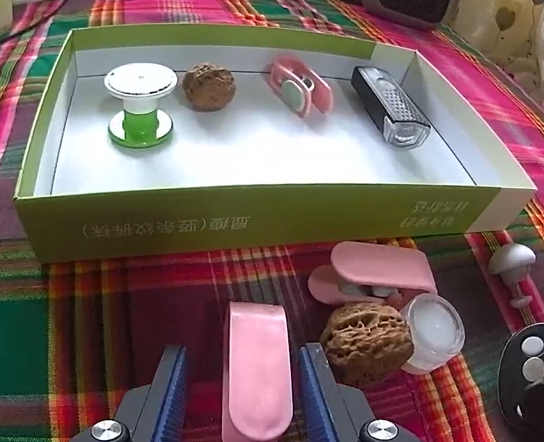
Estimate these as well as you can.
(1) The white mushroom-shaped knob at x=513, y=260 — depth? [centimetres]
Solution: Looks like 16.2 cm.
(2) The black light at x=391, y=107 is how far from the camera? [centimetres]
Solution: Approximately 21.6 cm.
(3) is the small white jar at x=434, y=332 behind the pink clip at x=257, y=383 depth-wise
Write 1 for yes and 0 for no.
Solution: 1
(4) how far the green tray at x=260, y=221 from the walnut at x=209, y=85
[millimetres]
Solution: Around 94 mm, point to point.
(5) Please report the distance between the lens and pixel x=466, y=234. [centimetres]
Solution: 19.3 cm from the camera.
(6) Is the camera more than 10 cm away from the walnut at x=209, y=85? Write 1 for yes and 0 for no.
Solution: 1
